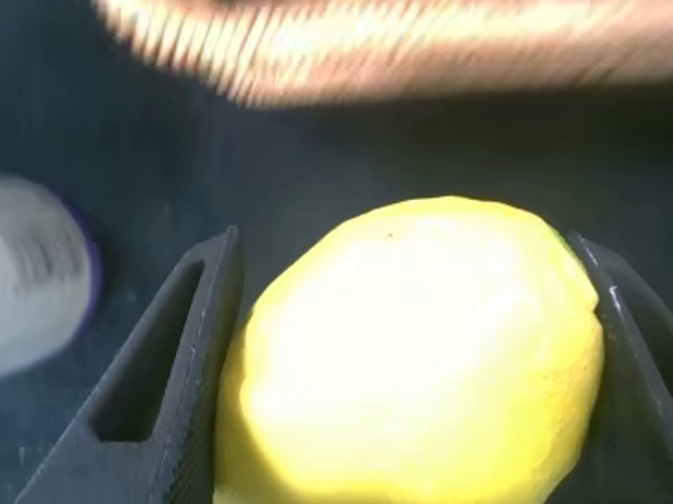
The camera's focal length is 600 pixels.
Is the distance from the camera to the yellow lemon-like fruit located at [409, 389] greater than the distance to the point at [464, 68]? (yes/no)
No.
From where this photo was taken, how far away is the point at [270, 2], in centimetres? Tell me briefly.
The point at [270, 2] is at a depth of 19.2 cm.
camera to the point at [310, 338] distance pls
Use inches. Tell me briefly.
The point at [310, 338] sits 3.6 in from the camera.
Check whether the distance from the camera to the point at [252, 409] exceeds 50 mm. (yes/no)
Yes.
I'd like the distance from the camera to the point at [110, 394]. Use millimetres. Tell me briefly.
From the viewpoint of this photo, the point at [110, 394] is 87 mm away.
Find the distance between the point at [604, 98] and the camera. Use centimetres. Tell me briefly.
The point at [604, 98] appears at a camera distance of 18.7 cm.
